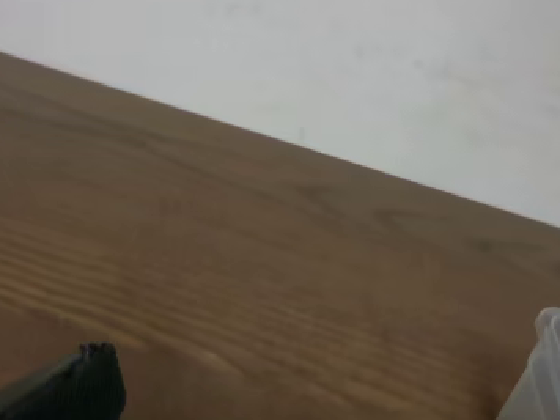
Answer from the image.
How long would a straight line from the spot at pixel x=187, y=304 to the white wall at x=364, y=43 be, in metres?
0.344
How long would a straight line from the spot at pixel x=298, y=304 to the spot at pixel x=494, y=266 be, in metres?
0.232
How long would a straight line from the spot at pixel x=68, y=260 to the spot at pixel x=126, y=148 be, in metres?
0.173
